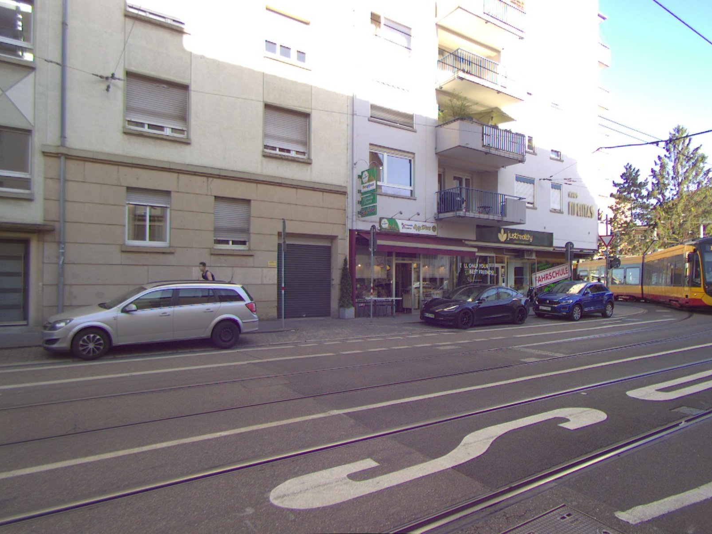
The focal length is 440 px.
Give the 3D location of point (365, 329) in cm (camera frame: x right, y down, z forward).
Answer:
(27, 182, 1321)

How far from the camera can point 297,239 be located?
16.0m

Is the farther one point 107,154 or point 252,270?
point 252,270

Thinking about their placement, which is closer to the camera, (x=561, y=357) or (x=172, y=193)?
(x=561, y=357)

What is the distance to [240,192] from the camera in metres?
14.5

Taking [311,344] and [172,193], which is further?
[172,193]

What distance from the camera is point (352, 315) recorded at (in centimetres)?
1602

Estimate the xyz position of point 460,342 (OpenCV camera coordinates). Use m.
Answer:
(2.39, 1.66, 9.93)

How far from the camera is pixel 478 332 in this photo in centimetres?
1241

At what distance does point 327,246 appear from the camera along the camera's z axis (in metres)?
16.6

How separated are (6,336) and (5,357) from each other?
2.36 meters

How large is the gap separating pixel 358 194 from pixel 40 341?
11174mm

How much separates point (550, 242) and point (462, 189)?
615 centimetres

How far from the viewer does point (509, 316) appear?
632 inches

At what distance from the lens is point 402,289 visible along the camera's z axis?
19.9m

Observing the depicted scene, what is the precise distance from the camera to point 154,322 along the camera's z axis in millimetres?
9503

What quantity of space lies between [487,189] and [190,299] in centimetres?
1617

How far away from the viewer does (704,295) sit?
63.8 feet

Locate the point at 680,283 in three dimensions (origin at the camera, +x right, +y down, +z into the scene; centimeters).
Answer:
(1609, 79, 2140)

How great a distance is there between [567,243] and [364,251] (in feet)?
35.0

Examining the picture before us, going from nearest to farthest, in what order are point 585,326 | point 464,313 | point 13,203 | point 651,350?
point 651,350, point 13,203, point 585,326, point 464,313

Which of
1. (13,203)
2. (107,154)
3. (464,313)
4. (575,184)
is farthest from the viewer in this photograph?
(575,184)

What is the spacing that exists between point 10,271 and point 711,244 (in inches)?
1058
